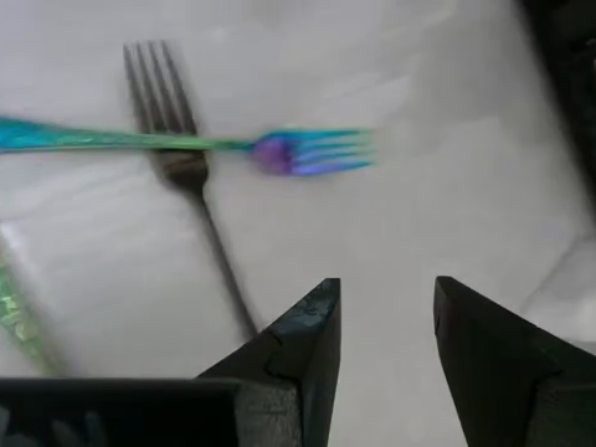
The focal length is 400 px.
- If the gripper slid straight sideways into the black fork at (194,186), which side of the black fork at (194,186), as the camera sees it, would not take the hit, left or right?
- left
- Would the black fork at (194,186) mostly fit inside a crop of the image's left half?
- yes
